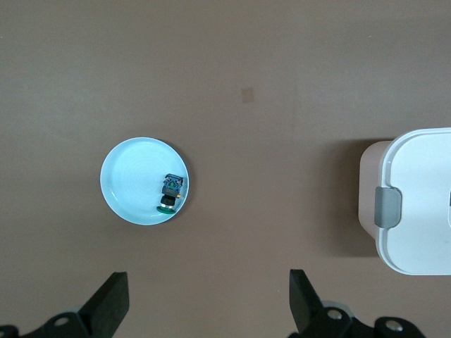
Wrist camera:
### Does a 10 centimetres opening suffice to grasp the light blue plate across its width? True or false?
false

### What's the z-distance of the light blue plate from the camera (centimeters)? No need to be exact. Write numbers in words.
fifty-seven centimetres

